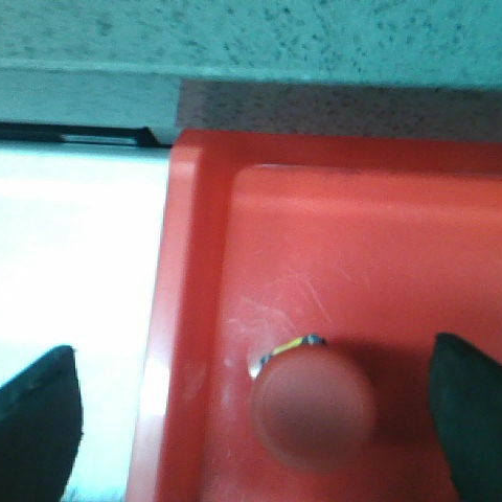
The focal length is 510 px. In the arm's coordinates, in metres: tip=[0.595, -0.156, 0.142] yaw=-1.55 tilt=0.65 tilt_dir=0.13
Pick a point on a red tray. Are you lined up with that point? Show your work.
Red tray: at (391, 230)
Going straight down, the gripper lands at: (275, 382)
Gap right in the image: about 0.051 m
Gap up in the image: about 0.067 m
Image right, in the arm's axes = (cos(yaw), sin(yaw)) = (cos(-1.55), sin(-1.55)) = (0.021, -1.000)
Image up, in the arm's axes = (-sin(yaw), cos(yaw)) = (1.000, 0.021)
Move = gap right * image right + gap up * image up = 0.051 * (0.021, -1.000) + 0.067 * (1.000, 0.021) = (0.068, -0.050) m
Goal = tip + move = (0.595, -0.156) + (0.068, -0.050) = (0.663, -0.206) m
Distance to move = sqrt(0.068^2 + (-0.050)^2) = 0.084 m
Lined up (within 0.02 m)? 0.084 >= 0.02, so no
